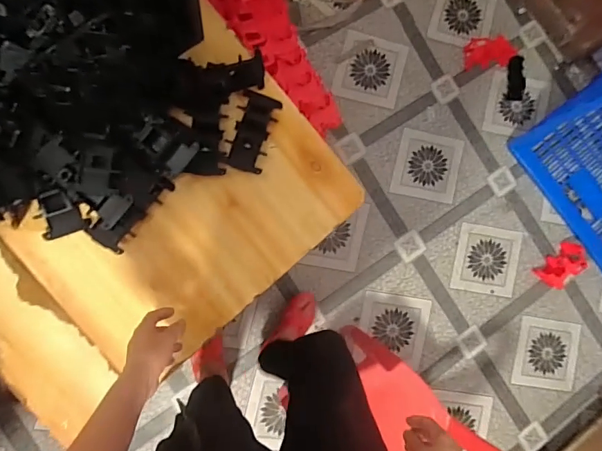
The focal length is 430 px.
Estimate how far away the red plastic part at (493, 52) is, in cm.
141.9
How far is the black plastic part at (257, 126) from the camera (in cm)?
74.6
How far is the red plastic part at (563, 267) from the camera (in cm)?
140.8
